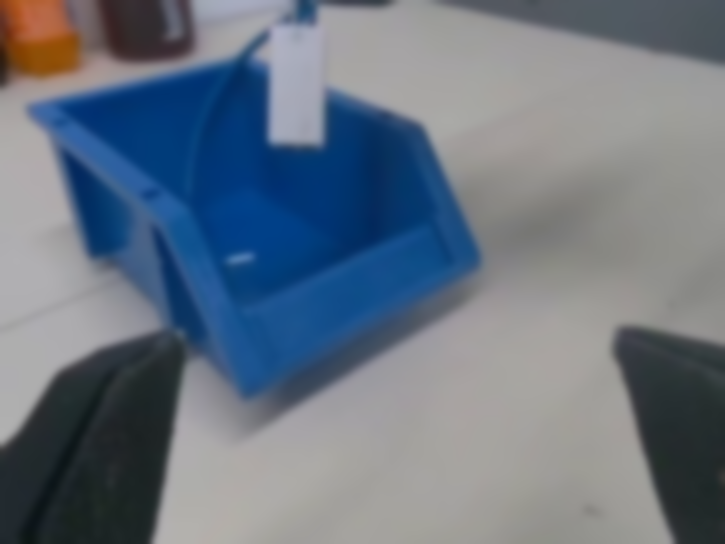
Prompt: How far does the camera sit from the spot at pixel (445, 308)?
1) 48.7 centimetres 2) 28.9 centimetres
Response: 2)

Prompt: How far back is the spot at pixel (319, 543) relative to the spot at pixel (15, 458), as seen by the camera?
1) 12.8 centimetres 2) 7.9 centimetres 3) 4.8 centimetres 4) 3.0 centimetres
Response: 1)

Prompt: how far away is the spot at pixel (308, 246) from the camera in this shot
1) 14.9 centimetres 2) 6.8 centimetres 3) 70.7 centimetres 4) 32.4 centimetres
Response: 4)

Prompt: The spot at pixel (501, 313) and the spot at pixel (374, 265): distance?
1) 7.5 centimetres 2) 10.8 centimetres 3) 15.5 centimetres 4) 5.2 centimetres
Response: 1)

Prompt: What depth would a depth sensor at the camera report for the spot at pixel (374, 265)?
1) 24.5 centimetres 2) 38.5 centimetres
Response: 1)

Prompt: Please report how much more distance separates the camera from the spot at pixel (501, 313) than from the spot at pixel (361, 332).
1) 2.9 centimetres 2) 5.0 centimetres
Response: 2)

